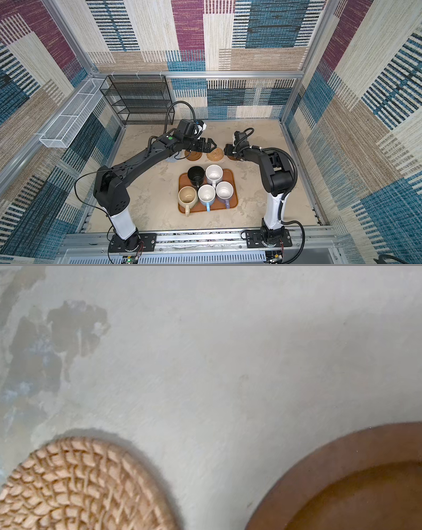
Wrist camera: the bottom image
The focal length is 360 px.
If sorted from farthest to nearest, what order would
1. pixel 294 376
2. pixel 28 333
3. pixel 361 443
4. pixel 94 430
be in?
1. pixel 28 333
2. pixel 94 430
3. pixel 294 376
4. pixel 361 443

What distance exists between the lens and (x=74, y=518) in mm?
148

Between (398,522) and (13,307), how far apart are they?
0.196 m

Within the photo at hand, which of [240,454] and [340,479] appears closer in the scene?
[340,479]

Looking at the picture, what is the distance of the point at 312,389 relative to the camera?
11.4 cm

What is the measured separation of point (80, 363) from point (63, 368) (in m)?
0.010

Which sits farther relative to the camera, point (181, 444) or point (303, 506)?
point (181, 444)

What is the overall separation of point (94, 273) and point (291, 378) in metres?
0.105

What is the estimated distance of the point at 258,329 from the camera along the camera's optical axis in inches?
5.01

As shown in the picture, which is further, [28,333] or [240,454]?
[28,333]

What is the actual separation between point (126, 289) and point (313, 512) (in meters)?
0.115

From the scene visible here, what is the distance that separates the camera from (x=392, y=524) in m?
0.089

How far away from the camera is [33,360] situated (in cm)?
18.3

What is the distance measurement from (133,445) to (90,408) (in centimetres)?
2.8

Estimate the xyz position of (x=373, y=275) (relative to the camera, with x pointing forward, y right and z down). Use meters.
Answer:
(0.111, 0.052, -0.036)

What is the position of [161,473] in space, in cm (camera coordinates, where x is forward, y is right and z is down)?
(13.8, -1.8, 2.7)

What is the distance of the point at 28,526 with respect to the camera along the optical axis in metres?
0.160

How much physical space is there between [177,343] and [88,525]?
74 millimetres

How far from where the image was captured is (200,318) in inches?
5.52

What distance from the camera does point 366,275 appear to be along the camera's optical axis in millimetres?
111

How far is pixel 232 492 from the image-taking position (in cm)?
12.2

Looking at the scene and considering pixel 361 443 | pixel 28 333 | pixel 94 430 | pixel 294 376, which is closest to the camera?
pixel 361 443

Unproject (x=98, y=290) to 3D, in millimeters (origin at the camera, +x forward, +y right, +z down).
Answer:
(169, -48, -44)
